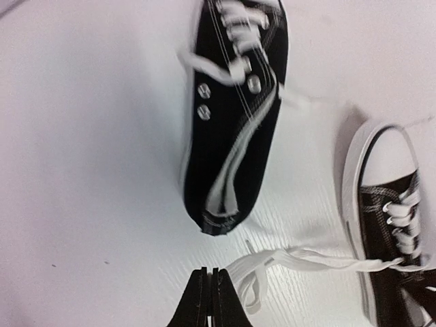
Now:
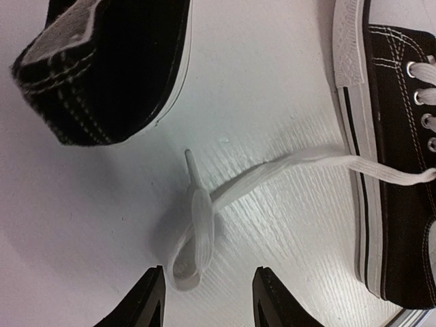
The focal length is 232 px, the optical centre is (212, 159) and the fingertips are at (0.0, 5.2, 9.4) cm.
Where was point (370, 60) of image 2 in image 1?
[361, 208]
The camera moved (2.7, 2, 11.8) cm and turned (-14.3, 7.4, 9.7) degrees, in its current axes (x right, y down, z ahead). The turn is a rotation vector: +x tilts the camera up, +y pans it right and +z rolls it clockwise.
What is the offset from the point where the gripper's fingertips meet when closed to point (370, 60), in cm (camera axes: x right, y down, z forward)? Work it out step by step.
In image 1: (361, 208)
Lens distortion: too large to triangulate
Depth by eye ≈ 9.5 cm
Right of the camera ≈ 8.4 cm
Down from the camera ≈ -5.3 cm
From the fingertips = (right, down, depth) − fingertips = (8.4, -5.3, 9.5) − (0.0, 5.2, 9.4) = (8.4, -10.5, 0.1) cm
Between the fingers? no
